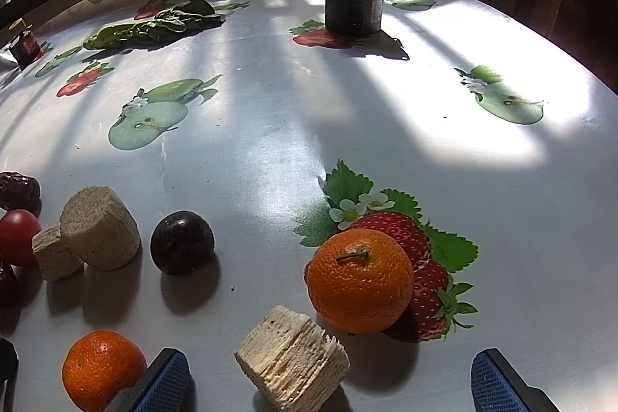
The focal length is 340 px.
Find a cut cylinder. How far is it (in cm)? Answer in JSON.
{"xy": [290, 373], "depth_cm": 8.4}
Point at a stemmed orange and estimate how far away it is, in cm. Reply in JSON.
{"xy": [360, 280], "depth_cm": 10.1}
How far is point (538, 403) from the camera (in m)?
0.070
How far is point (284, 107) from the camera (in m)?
0.201
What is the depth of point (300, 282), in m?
0.132
